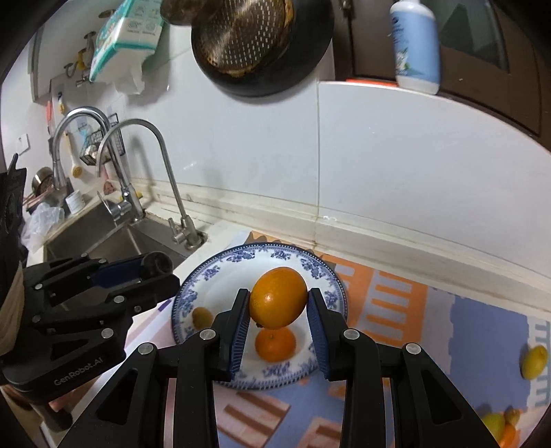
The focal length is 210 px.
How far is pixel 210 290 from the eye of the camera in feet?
0.900

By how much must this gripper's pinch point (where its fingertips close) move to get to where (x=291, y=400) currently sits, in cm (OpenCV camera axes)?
(1.1, 12.0, 3.0)

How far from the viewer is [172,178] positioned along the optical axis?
0.310m

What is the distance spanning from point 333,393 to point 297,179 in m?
0.283

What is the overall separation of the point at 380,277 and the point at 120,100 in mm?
791

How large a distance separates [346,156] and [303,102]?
92 mm

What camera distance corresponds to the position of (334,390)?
0.163 m

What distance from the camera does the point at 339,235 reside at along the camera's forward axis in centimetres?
31.2

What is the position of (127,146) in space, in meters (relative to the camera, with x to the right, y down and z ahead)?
(-0.493, -0.297, 0.517)

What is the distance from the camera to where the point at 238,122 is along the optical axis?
11.72 inches

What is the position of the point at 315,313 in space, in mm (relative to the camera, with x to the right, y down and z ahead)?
(18, 36, 95)

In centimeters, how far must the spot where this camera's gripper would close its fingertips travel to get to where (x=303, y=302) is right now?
2.0

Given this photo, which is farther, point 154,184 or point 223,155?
point 154,184

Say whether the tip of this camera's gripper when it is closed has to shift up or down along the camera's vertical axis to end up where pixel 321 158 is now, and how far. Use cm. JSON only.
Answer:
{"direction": "up", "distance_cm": 14.4}

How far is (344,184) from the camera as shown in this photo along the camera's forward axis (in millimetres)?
277

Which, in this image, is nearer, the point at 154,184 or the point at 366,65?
the point at 366,65

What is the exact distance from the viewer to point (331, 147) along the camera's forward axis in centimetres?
25.5

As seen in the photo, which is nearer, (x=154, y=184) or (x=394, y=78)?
(x=394, y=78)

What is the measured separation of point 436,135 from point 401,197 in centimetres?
9.8

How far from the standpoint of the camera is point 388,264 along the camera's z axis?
28.8 centimetres

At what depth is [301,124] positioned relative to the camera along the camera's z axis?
0.838 ft

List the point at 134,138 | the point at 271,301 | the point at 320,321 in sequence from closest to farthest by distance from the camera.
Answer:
1. the point at 320,321
2. the point at 271,301
3. the point at 134,138

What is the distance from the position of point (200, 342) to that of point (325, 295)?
0.202m

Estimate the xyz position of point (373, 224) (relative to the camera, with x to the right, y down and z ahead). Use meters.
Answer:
(0.137, -0.018, 0.288)

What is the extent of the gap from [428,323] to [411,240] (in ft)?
0.394

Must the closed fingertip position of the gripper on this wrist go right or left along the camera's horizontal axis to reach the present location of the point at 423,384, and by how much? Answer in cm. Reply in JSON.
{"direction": "right", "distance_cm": 4.6}

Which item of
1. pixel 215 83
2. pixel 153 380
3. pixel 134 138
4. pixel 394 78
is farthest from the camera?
pixel 134 138
